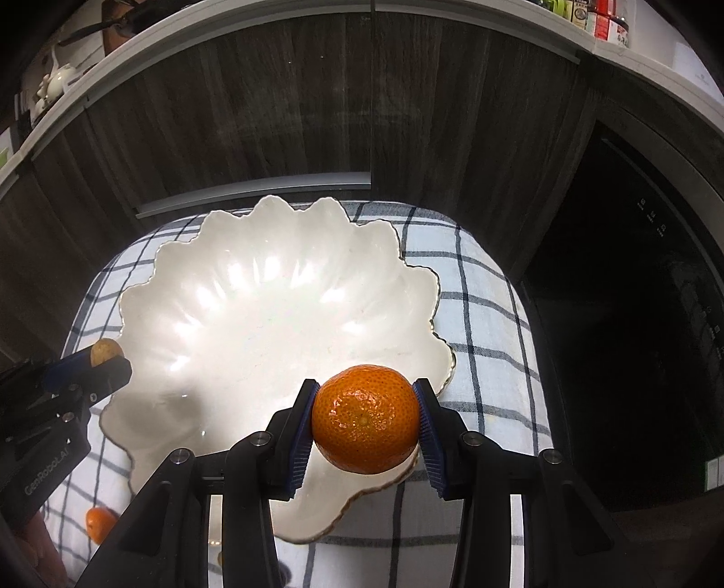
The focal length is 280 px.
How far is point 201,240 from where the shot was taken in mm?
242

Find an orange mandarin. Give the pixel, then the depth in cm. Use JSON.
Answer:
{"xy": [365, 418], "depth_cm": 8.9}

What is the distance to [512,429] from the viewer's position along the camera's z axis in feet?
0.62

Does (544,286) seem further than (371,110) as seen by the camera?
Yes

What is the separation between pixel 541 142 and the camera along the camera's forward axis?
38.1cm

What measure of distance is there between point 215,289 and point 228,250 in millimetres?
43

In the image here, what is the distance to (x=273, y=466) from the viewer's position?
6.7cm

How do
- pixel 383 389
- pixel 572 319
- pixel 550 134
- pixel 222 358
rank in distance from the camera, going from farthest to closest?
1. pixel 572 319
2. pixel 550 134
3. pixel 222 358
4. pixel 383 389

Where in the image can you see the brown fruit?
(104,350)

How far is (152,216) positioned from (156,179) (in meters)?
0.12

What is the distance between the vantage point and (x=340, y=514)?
0.380ft

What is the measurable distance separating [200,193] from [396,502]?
0.63 meters

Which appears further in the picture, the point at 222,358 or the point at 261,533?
the point at 222,358

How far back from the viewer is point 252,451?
6.8 centimetres

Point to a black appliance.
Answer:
[634, 339]

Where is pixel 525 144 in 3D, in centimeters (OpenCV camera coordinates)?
(29.9, -31.4, 39.4)

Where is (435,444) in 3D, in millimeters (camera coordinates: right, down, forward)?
(21, 40, 76)

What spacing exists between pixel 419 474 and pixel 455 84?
20.15 inches

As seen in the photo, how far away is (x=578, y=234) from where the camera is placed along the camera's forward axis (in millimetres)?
415

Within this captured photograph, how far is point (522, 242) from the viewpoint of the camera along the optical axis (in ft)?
1.98
